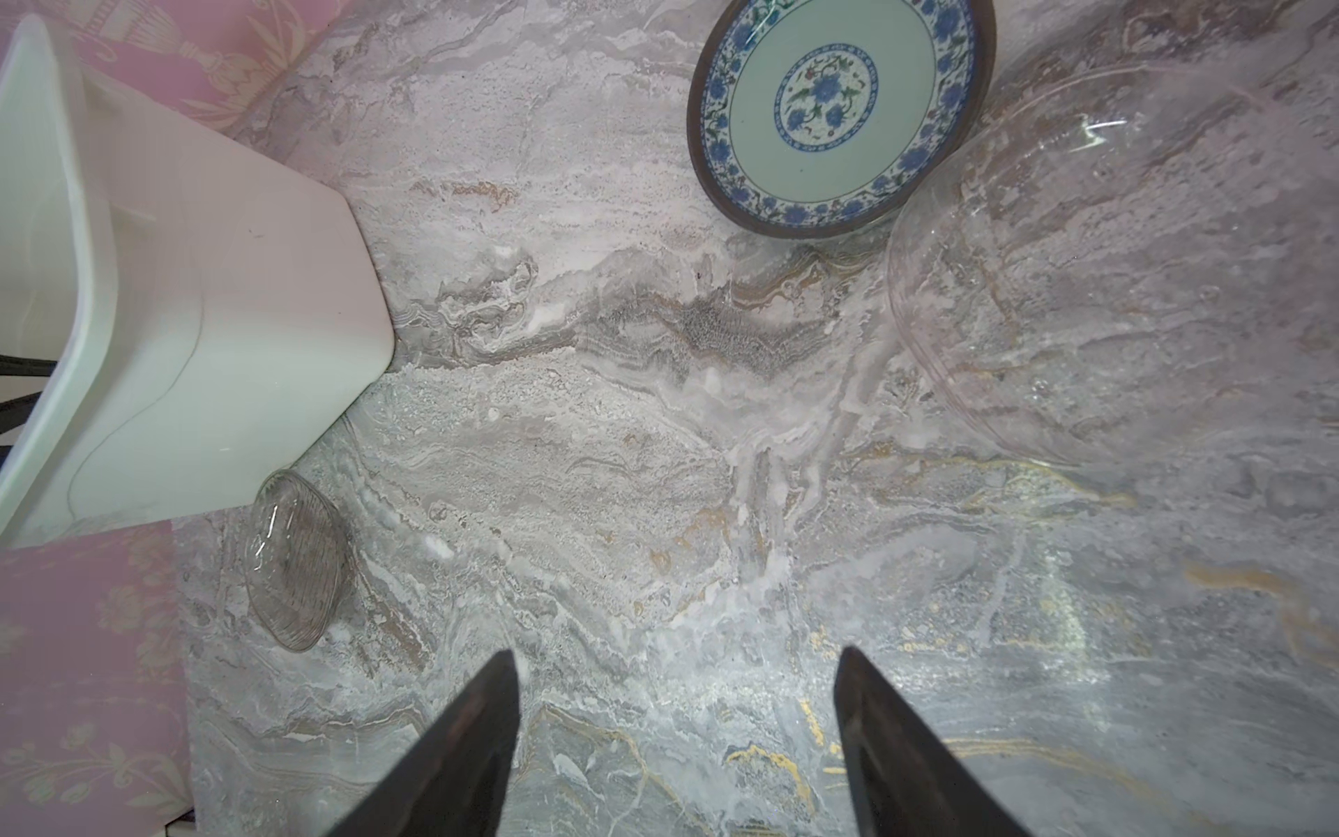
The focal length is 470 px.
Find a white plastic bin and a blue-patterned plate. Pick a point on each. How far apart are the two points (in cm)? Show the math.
White plastic bin: pixel (188, 277), depth ≈ 27.8 cm
Blue-patterned plate: pixel (839, 91), depth ≈ 25.5 cm
Difference across the image ≈ 38.7 cm
Depth difference = 27.8 − 25.5 = 2.3 cm
Total distance = √(difference across the image² + depth difference²) = √(38.7² + 2.3²) = 38.8 cm
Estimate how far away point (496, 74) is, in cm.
36.5
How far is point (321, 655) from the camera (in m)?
0.438
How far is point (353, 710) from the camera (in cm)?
41.7
